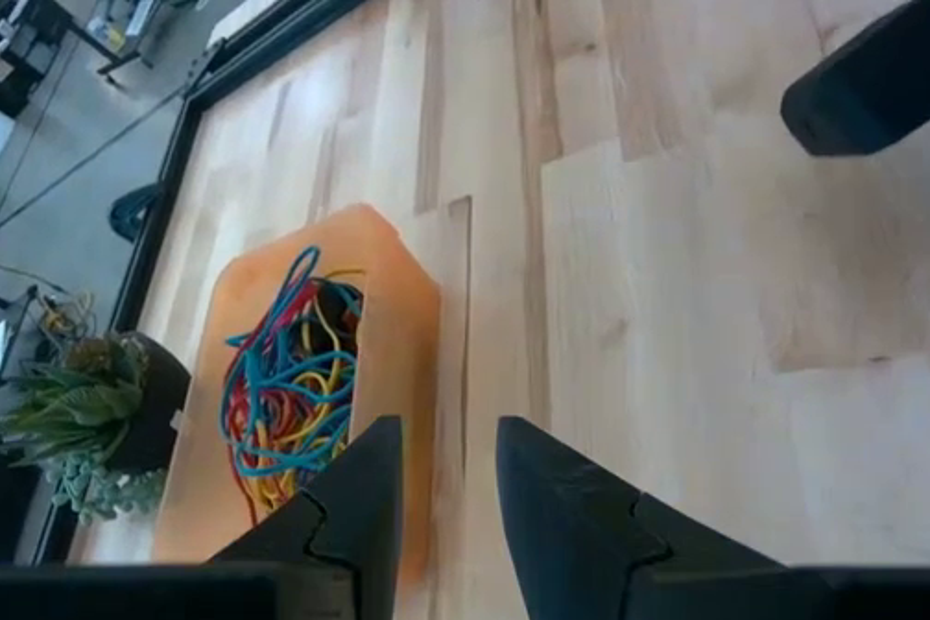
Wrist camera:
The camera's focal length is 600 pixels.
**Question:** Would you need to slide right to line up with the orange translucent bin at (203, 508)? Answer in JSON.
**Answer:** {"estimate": false}

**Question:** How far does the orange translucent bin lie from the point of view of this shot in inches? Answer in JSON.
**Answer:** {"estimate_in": 12.4}

